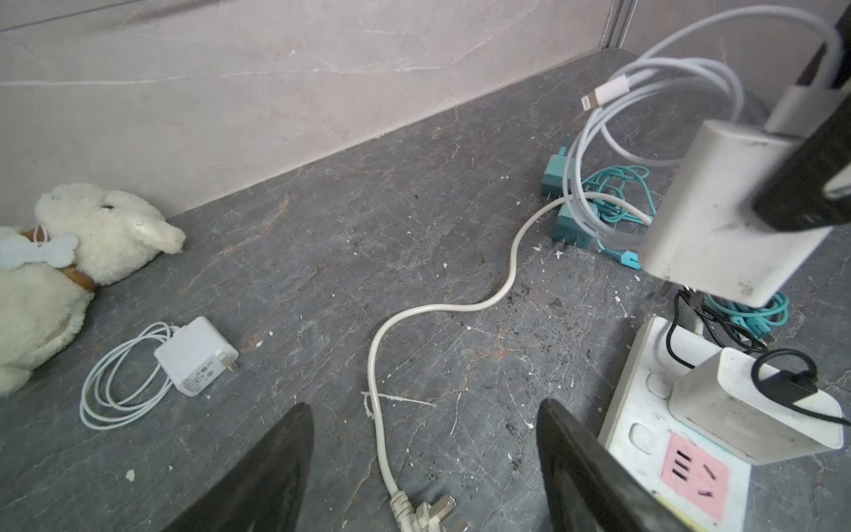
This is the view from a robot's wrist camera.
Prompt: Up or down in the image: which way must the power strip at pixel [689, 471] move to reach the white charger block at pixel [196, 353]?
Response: up

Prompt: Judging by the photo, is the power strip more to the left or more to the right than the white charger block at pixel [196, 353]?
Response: right

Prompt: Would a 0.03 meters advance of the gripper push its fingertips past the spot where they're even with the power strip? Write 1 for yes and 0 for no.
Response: 0

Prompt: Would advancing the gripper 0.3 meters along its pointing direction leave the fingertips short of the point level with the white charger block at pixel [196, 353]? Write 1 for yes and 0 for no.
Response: 0

